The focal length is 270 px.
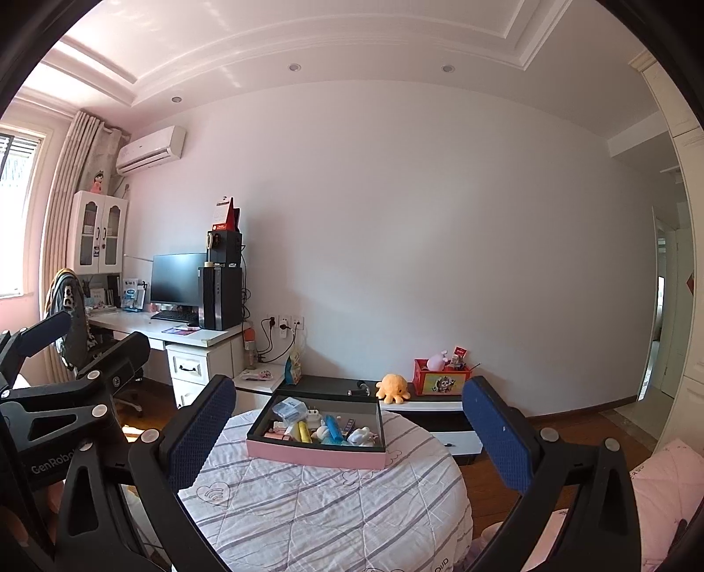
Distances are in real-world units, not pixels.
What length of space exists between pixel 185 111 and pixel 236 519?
286.1 centimetres

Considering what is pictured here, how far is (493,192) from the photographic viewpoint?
1.561 meters

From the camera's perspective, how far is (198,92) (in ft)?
4.858

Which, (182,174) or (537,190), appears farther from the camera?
(182,174)

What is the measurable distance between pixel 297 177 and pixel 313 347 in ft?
3.767

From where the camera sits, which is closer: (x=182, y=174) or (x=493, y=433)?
(x=493, y=433)

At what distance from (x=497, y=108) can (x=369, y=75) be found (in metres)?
1.030

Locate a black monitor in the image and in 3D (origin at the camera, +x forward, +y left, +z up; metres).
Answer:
[178, 277], at (1.633, 1.174, 0.165)

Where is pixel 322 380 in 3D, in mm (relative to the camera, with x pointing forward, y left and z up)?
(1684, 157, -505)

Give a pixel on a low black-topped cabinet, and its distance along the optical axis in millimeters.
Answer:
(326,385), 1604 millimeters

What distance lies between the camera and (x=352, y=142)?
162.6 centimetres

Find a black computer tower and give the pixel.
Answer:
(220, 297)

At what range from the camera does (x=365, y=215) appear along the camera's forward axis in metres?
1.656

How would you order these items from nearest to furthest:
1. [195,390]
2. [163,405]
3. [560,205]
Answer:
[195,390] → [560,205] → [163,405]

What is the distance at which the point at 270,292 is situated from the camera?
1.741 metres

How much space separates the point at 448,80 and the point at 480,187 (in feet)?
2.970

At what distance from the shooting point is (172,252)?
180.2cm

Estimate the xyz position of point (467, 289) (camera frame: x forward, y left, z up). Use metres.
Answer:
(1.630, -0.781, 0.078)

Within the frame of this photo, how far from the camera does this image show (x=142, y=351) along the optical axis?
0.113 metres

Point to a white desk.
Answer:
[138,323]

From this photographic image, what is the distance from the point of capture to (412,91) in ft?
5.060

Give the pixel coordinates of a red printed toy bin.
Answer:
(442,382)

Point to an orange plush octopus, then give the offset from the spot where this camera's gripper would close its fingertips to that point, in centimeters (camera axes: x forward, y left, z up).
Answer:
[393,387], offset (128.8, -25.1, -43.5)
